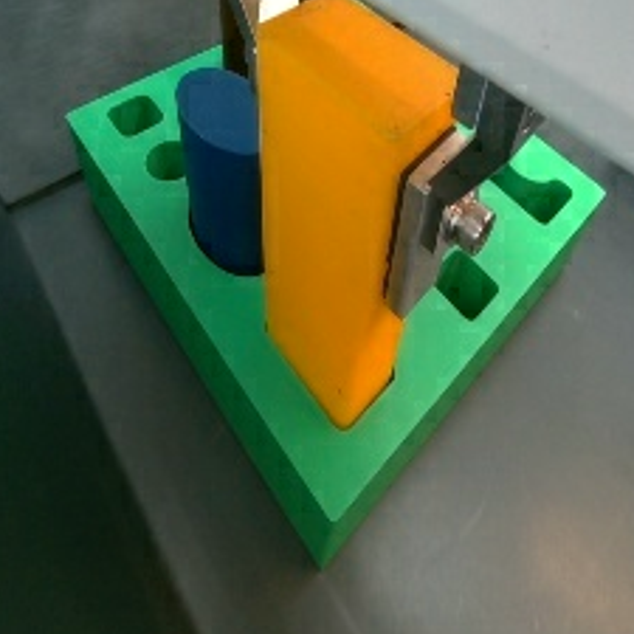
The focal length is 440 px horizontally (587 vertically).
Please tell me the depth of the board located at column 356, row 471 as seen from the camera. (in centimeters) A rough figure will do. Reply in plain English.
About 17 centimetres.
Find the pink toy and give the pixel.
I don't see the pink toy anywhere in the frame.
